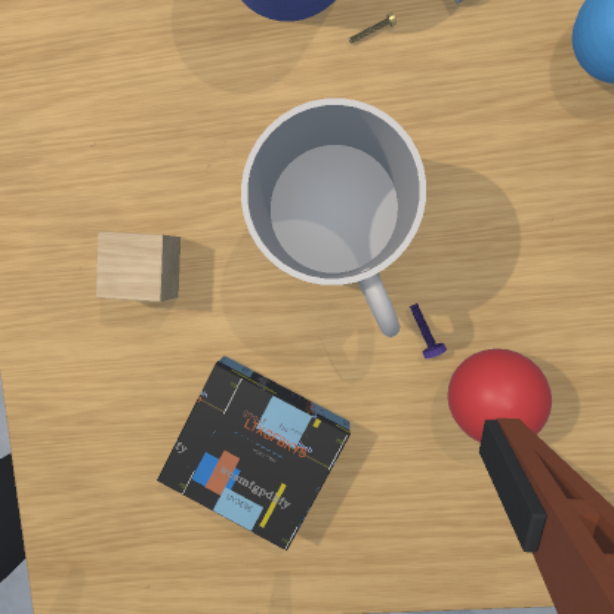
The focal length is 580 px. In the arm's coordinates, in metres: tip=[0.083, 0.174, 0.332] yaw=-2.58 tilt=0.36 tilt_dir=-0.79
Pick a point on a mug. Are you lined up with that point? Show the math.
Mug: at (336, 197)
Going straight down, the gripper lands at: (305, 312)
Error right in the picture: about 0.019 m
Error up in the picture: about 0.073 m
Picture right, in the arm's axes = (cos(yaw), sin(yaw)) = (cos(-2.58), sin(-2.58)) = (-0.846, -0.533)
Picture up, in the arm's axes = (-sin(yaw), cos(yaw)) = (0.533, -0.846)
Move = error right * picture right + error up * picture up = 0.019 * (-0.846, -0.533) + 0.073 * (0.533, -0.846) = (0.023, -0.072) m
Goal = tip + move = (0.083, 0.174) + (0.023, -0.072) = (0.106, 0.102) m
Length of the move = sqrt(0.023^2 + (-0.072)^2) = 0.076 m
Lined up (within 0.02 m)? 0.076 >= 0.02, so no
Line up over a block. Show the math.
Block: at (138, 267)
Going straight down, the gripper lands at: (305, 312)
Error right in the picture: about -0.096 m
Error up in the picture: about 0.029 m
Picture right, in the arm's axes = (cos(yaw), sin(yaw)) = (cos(-2.58), sin(-2.58)) = (-0.846, -0.533)
Picture up, in the arm's axes = (-sin(yaw), cos(yaw)) = (0.533, -0.846)
Move = error right * picture right + error up * picture up = -0.096 * (-0.846, -0.533) + 0.029 * (0.533, -0.846) = (0.097, 0.027) m
Goal = tip + move = (0.083, 0.174) + (0.097, 0.027) = (0.180, 0.201) m
Length of the move = sqrt(0.097^2 + 0.027^2) = 0.101 m
Lined up to begin with (within 0.02 m)? 0.101 >= 0.02, so no
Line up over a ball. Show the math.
Ball: at (499, 391)
Going straight down, the gripper lands at: (305, 312)
Error right in the picture: about 0.108 m
Error up in the picture: about -0.035 m
Picture right, in the arm's axes = (cos(yaw), sin(yaw)) = (cos(-2.58), sin(-2.58)) = (-0.846, -0.533)
Picture up, in the arm's axes = (-sin(yaw), cos(yaw)) = (0.533, -0.846)
Move = error right * picture right + error up * picture up = 0.108 * (-0.846, -0.533) + (-0.035) * (0.533, -0.846) = (-0.110, -0.028) m
Goal = tip + move = (0.083, 0.174) + (-0.110, -0.028) = (-0.027, 0.146) m
Length of the move = sqrt((-0.110)^2 + (-0.028)^2) = 0.114 m
Lined up to begin with (within 0.02 m)? 0.114 >= 0.02, so no
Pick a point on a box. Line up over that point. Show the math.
Box: at (255, 451)
Going straight down, the gripper lands at: (305, 312)
Error right in the picture: about -0.027 m
Error up in the picture: about -0.083 m
Picture right, in the arm's axes = (cos(yaw), sin(yaw)) = (cos(-2.58), sin(-2.58)) = (-0.846, -0.533)
Picture up, in the arm's axes = (-sin(yaw), cos(yaw)) = (0.533, -0.846)
Move = error right * picture right + error up * picture up = -0.027 * (-0.846, -0.533) + (-0.083) * (0.533, -0.846) = (-0.021, 0.085) m
Goal = tip + move = (0.083, 0.174) + (-0.021, 0.085) = (0.062, 0.259) m
Length of the move = sqrt((-0.021)^2 + 0.085^2) = 0.088 m
Lined up to begin with (within 0.02 m)? 0.088 >= 0.02, so no
